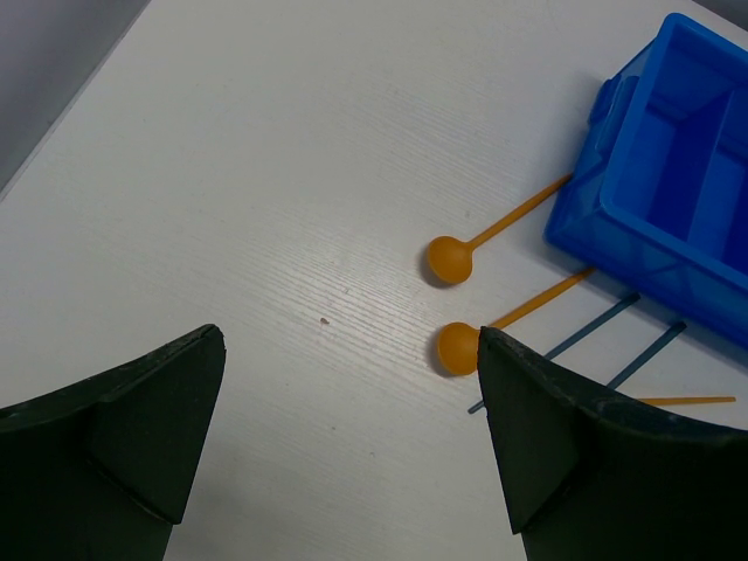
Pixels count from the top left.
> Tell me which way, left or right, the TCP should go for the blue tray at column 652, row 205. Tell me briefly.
I'm going with right.
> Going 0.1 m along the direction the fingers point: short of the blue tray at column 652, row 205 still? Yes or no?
yes
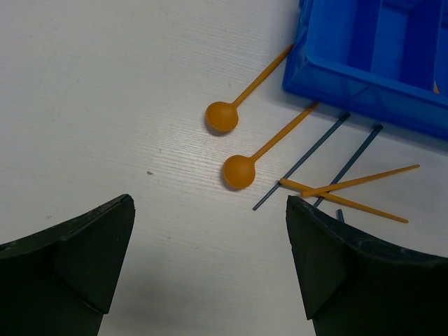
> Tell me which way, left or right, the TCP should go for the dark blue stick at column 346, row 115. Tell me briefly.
I'm going with right.
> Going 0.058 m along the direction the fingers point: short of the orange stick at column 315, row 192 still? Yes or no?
yes
